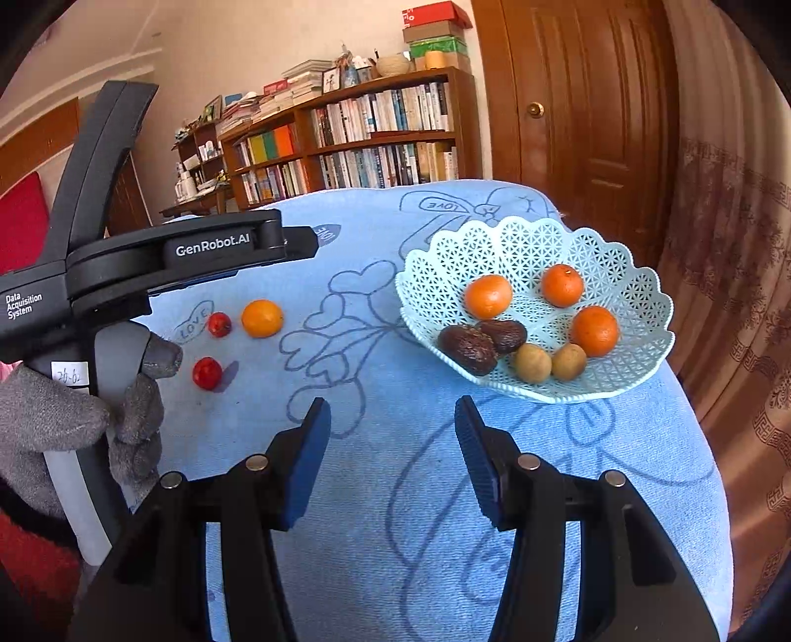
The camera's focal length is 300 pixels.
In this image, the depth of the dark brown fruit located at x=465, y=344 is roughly 17.0 centimetres.
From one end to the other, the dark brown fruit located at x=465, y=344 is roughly 3.9 centimetres.
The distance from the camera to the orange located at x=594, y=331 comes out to 18.1 centimetres.
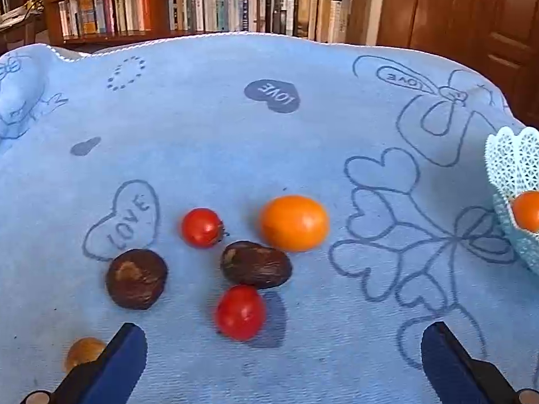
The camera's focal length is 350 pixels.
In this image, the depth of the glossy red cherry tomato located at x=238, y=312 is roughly 17.5 centimetres.
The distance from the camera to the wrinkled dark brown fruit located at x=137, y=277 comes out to 18.6 centimetres.
